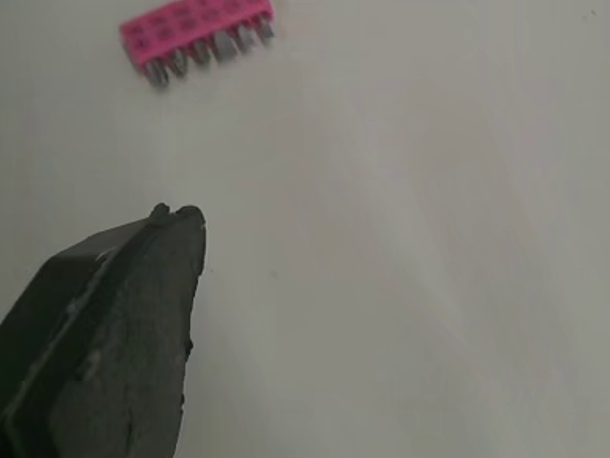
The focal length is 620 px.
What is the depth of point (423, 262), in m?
0.185
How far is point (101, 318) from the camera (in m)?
0.062
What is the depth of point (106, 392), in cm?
6.2
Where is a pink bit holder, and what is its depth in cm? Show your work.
Pixel: (211, 24)
Opposite edges: (132, 60), (269, 2)
Size in the image = √((269 - 132)² + (60 - 2)²) = 149 px
Real size ≈ 4.8 cm
Distance from the camera = focal length × real size / size in the image = 620 × 4.8 / 149 = 20.0 cm
